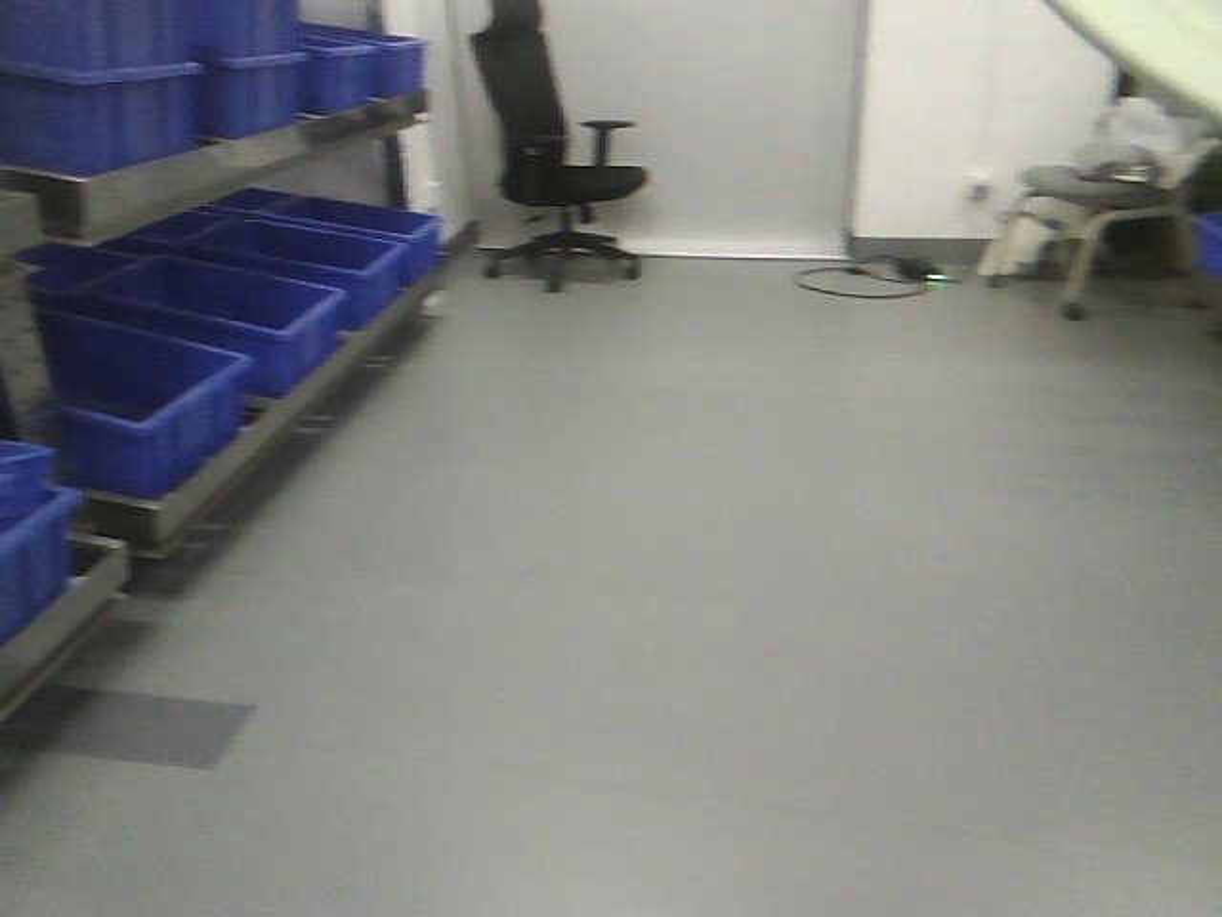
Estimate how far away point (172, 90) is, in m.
1.646
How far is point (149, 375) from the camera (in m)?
1.940
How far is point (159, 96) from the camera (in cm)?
163.3
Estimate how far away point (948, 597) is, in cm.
167.8
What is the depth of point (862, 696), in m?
1.462
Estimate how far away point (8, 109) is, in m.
1.427
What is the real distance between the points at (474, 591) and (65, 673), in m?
0.689
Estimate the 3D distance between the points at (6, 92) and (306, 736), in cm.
106.8
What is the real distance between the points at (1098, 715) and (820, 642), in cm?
42.6
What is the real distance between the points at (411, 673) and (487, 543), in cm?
44.2
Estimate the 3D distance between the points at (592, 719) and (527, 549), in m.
0.530
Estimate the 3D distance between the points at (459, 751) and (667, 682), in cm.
34.4
